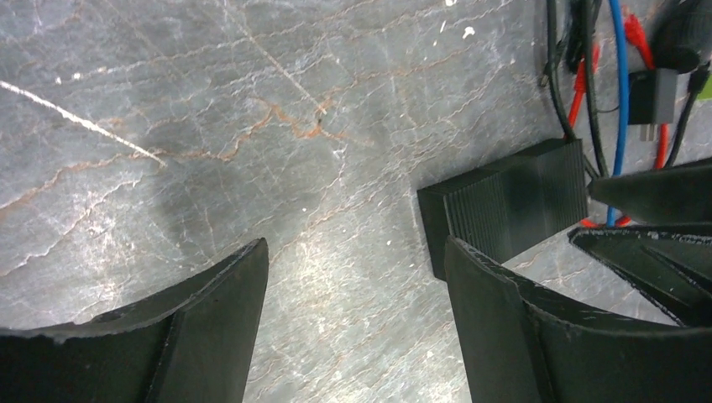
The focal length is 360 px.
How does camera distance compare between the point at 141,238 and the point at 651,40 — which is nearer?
the point at 141,238

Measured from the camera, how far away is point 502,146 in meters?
0.28

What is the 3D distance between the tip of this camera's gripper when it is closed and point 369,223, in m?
0.08

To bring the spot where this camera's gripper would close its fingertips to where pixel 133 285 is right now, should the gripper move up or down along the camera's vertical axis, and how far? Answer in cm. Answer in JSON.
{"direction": "down", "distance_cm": 2.2}

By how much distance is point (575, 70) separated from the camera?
11.92 inches

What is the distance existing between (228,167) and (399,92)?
0.374 feet

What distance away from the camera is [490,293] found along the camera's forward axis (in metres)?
0.10

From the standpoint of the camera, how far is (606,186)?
251 mm

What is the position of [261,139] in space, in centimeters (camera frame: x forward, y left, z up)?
(19.7, 5.4, 3.4)

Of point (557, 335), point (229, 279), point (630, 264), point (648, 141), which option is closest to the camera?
point (557, 335)

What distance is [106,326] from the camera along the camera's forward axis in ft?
0.22

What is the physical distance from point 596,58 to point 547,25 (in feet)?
0.23

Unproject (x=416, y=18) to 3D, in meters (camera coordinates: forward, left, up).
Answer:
(0.230, -0.034, 0.117)

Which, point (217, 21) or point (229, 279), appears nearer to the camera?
point (229, 279)

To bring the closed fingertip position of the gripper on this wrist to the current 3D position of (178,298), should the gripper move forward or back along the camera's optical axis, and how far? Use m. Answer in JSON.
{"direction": "back", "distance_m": 0.061}

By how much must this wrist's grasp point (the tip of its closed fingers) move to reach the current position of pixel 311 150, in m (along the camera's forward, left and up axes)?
(0.060, 0.027, 0.048)

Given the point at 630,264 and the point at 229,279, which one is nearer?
the point at 229,279

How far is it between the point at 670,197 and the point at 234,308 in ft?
0.88

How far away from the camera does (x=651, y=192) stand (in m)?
0.24

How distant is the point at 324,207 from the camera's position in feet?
0.72

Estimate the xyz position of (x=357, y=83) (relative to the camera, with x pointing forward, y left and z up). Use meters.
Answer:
(0.218, 0.003, 0.072)

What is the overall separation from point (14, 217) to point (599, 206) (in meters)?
0.42

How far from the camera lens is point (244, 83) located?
7.45 inches

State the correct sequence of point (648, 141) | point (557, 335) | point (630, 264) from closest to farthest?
point (557, 335), point (630, 264), point (648, 141)

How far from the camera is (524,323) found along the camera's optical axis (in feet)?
0.26

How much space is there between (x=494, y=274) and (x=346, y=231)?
0.13m

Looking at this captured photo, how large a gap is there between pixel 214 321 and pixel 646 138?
407 mm
